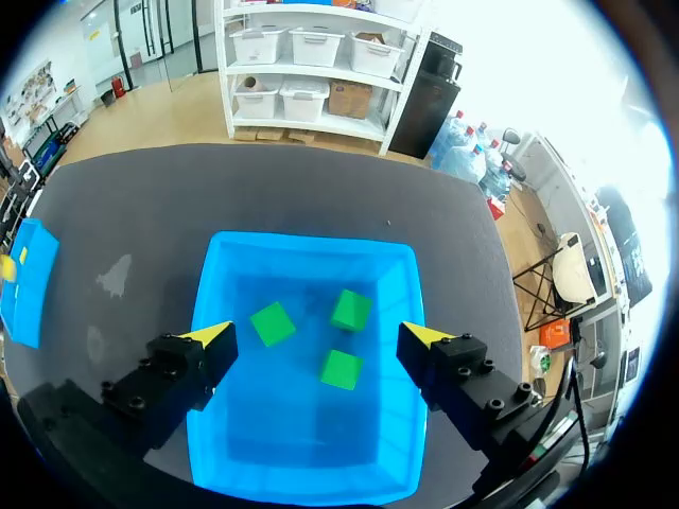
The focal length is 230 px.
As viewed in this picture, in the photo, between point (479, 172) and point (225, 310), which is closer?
point (225, 310)

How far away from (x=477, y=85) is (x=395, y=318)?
2.152 metres

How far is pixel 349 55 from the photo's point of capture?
3.152ft

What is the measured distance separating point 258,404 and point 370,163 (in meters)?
0.350

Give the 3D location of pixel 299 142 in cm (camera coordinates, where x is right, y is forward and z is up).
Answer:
(-17.9, 141.0, 71.8)

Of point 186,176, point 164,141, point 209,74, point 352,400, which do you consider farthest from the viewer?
point 209,74

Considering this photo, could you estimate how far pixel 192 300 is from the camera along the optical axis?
205mm

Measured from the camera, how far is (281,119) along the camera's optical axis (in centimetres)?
127.4

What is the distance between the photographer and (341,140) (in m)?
1.450

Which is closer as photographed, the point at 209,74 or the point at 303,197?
the point at 303,197

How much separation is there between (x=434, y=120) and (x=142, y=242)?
1.596 m

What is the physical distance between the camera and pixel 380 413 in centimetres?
16.8

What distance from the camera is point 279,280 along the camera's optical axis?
0.221 metres

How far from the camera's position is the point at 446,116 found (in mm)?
1138

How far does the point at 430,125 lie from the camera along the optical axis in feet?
4.037

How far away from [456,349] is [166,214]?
33.3 centimetres

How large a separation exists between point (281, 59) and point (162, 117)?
4.809 ft

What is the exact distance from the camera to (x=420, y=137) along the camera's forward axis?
1322 millimetres

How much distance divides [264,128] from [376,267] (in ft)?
4.969

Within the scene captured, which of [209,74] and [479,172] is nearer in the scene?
[479,172]

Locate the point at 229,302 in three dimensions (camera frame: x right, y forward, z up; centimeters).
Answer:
(-9.3, 19.9, -5.4)

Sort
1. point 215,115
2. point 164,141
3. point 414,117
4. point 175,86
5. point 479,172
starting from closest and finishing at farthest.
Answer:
point 479,172 → point 414,117 → point 164,141 → point 215,115 → point 175,86

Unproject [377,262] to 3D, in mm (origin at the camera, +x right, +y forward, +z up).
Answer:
(44, 191, -13)
